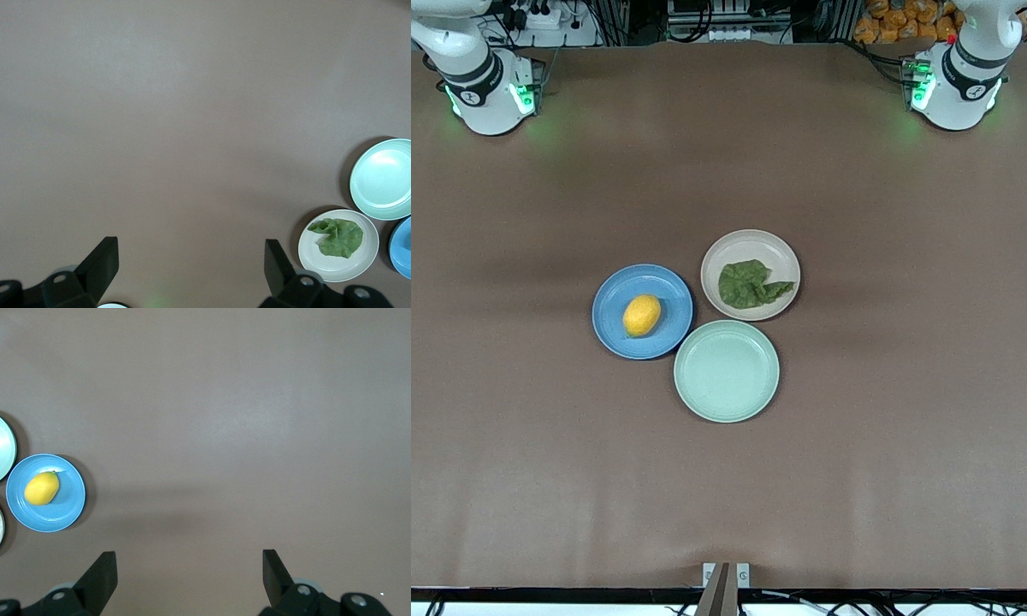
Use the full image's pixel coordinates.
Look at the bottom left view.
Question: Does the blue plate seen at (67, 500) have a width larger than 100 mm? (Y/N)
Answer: Y

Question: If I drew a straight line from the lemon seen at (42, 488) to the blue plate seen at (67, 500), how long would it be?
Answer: Approx. 68 mm

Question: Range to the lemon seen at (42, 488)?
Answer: Approx. 572 mm

